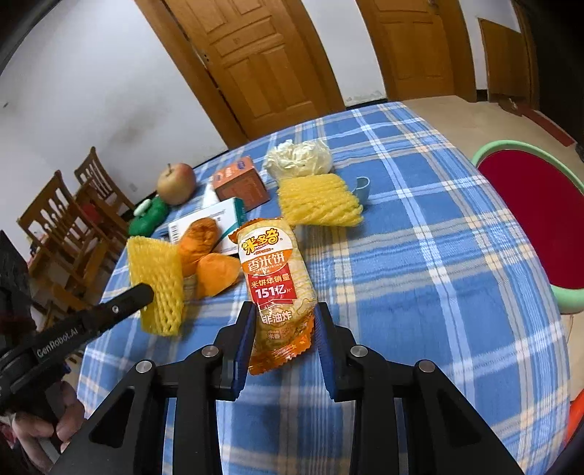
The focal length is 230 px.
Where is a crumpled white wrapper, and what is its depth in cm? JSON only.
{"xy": [297, 157], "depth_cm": 20.5}
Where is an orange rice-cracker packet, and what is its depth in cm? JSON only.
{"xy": [277, 274], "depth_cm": 12.6}
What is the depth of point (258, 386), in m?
0.126
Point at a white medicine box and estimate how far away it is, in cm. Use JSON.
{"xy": [227, 213], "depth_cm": 18.9}
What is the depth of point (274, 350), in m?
0.115
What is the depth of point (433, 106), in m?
1.259
